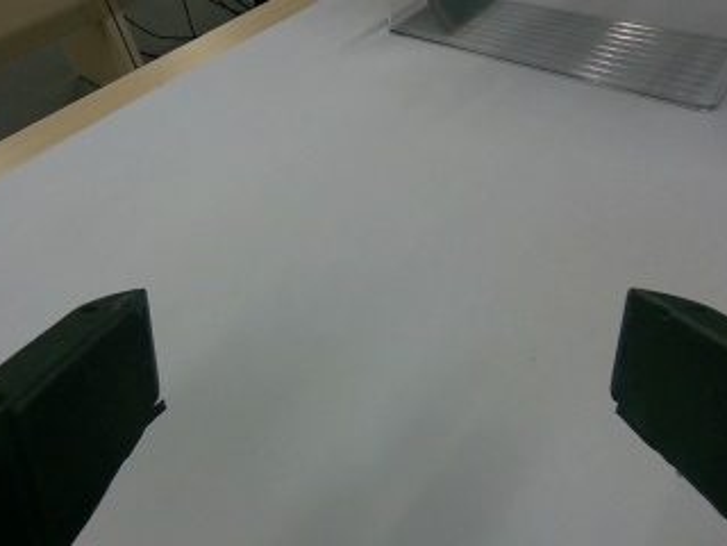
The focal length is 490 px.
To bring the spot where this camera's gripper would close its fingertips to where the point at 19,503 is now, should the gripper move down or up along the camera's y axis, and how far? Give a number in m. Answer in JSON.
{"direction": "down", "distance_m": 0.020}

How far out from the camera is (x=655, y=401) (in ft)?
0.281

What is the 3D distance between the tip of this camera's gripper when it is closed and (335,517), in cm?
10.0

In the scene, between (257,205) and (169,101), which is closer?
(257,205)

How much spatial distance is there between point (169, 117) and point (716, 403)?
37.8 cm

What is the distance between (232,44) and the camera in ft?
1.576

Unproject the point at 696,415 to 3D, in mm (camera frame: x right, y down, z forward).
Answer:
(51, 22, 78)

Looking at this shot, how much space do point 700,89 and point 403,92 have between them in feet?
0.641

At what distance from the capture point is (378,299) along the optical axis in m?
0.238

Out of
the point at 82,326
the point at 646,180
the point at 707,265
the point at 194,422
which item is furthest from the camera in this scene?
the point at 646,180

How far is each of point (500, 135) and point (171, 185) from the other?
0.700 ft

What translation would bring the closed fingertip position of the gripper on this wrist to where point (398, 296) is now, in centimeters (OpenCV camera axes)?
(1.1, 0.4, 12.4)

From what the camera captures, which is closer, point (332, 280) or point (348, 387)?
point (348, 387)

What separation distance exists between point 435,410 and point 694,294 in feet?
0.433

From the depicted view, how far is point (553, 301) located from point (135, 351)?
195 millimetres

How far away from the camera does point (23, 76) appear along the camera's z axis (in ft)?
6.408

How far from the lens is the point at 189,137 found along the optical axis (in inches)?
13.56

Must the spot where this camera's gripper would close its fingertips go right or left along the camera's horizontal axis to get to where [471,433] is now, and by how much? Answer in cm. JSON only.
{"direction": "right", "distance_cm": 3.6}

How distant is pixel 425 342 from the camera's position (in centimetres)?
22.0

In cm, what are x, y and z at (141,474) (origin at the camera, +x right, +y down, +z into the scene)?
(-8.6, 7.8, 18.7)

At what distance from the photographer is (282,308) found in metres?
0.237

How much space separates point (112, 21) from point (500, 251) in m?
1.783

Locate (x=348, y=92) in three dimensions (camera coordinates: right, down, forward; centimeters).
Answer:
(-1.1, -13.5, 36.9)

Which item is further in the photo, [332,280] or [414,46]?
[414,46]

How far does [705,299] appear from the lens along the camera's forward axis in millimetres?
225

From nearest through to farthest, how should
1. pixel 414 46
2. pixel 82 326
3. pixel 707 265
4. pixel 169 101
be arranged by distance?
pixel 82 326 < pixel 707 265 < pixel 169 101 < pixel 414 46

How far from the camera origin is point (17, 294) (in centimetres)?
25.3
